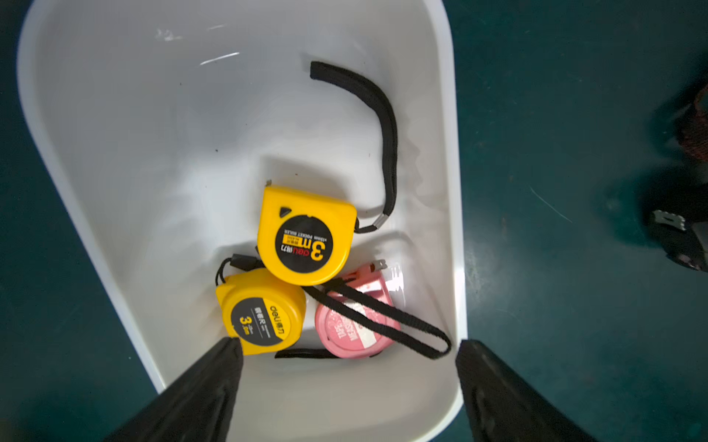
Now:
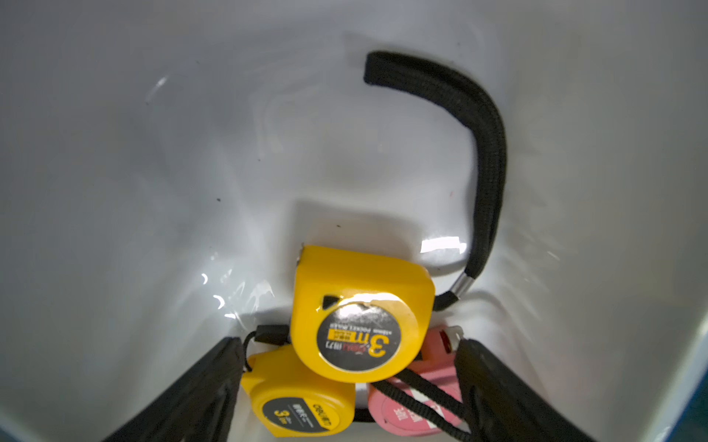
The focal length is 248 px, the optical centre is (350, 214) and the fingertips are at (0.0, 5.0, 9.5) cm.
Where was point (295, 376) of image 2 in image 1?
[258, 281]
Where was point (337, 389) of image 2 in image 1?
[290, 294]
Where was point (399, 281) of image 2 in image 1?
[332, 202]
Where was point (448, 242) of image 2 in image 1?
[370, 193]
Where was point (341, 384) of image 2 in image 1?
[292, 287]
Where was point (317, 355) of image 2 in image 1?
[275, 257]
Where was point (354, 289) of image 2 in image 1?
[301, 203]
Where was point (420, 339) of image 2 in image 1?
[347, 247]
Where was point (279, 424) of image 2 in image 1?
[243, 336]
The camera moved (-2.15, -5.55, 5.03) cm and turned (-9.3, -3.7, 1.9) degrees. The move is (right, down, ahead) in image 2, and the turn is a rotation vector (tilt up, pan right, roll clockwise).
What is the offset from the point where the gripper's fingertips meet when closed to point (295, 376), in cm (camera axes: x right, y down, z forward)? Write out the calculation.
In image 1: (258, 281)
Lens distortion: small
Corrected for the turn = (258, 281) rotated by (9.3, 3.7, -1.9) degrees = (280, 241)
Parallax in y = 241 - 376 = -135 px
Pixels from centre = 241 - 214 = 27 px
Depth = (focal length · move down - pixels from centre · move ahead) / parallax = (248 · (-5.55) - 27 · 5.03) / (-135) = (-1376.4 - 135.81) / (-135) = -1512.21 / (-135) = 11.2 cm
Right of the camera ≈ -2.5 cm
Down from the camera ≈ 6.8 cm
Offset = (right, down, depth) - fingertips = (-2.5, 6.8, 11.2) - (0.0, 5.0, 9.5) = (-2.5, 1.8, 1.7) cm
Between the fingers? no
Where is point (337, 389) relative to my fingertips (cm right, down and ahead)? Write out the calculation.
In image 1: (290, 294)
Lens distortion: small
Corrected for the turn = (290, 294) rotated by (9.3, 3.7, -1.9) degrees = (311, 252)
Parallax in y = 252 - 389 = -137 px
Pixels from centre = 252 - 214 = 38 px
Depth = (focal length · move down - pixels from centre · move ahead) / parallax = (248 · (-5.55) - 38 · 5.03) / (-137) = (-1376.4 - 191.14) / (-137) = -1567.54 / (-137) = 11.4 cm
Right of the camera ≈ -0.6 cm
Down from the camera ≈ 7.5 cm
Offset = (right, down, depth) - fingertips = (-0.6, 7.5, 11.4) - (0.0, 5.0, 9.5) = (-0.6, 2.5, 1.9) cm
Between the fingers? no
